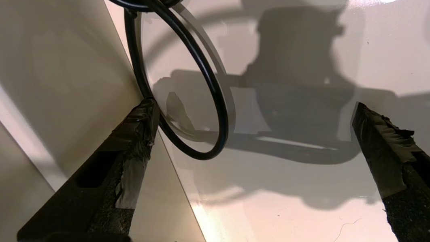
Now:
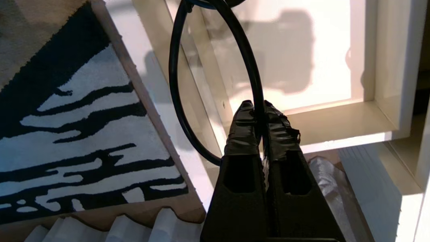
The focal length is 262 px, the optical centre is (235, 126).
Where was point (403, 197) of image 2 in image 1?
out of view
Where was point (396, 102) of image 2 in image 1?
out of view
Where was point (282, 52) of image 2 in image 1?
[286, 179]
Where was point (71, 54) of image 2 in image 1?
hidden
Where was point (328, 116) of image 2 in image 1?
out of view
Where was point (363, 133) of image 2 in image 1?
out of view
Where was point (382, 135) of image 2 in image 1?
out of view
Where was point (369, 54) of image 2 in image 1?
out of view
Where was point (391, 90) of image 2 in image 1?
out of view
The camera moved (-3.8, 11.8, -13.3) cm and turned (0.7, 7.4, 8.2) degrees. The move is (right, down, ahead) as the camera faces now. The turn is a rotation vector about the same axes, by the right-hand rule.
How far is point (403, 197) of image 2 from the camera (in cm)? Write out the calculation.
Match in image 1: out of view, so can't triangulate
Estimated depth ≈ 23.1 cm
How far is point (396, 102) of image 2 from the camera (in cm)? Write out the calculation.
Match in image 1: out of view, so can't triangulate
Estimated depth ≈ 26.3 cm
